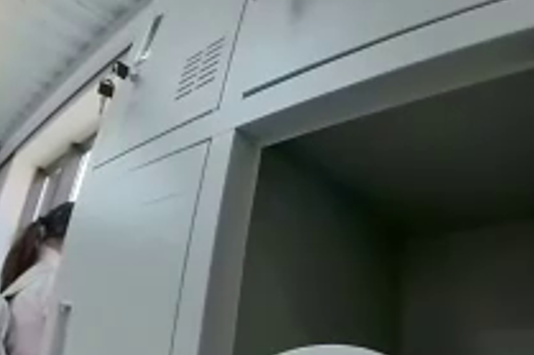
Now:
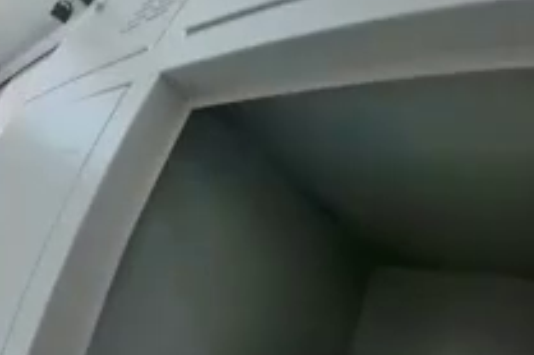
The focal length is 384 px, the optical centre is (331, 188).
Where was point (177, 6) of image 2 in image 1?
[222, 73]
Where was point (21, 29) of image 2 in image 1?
[16, 103]
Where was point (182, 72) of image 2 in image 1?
[252, 126]
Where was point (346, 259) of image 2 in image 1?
[382, 239]
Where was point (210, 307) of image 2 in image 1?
[295, 290]
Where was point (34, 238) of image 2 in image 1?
[169, 262]
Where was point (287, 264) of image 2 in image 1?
[340, 249]
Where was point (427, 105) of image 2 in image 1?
[421, 111]
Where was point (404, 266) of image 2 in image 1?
[431, 235]
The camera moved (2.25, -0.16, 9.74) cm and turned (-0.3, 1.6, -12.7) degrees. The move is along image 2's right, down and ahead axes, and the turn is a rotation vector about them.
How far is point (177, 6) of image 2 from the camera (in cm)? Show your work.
Match in image 1: (222, 73)
Lens distortion: too large to triangulate
Estimated depth: about 24.6 cm
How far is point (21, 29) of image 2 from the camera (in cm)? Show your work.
Match in image 1: (16, 103)
Lens distortion: too large to triangulate
Estimated depth: about 258.0 cm
